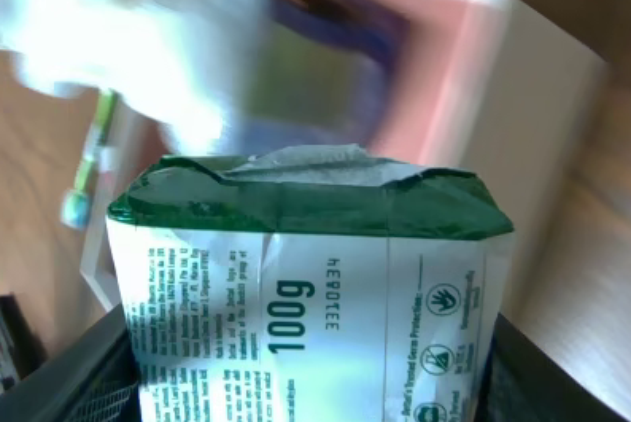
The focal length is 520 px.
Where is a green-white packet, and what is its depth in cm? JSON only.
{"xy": [313, 257], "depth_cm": 6.7}
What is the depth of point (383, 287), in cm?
6.7
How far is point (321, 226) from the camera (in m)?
0.067
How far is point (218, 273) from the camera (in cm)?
6.9
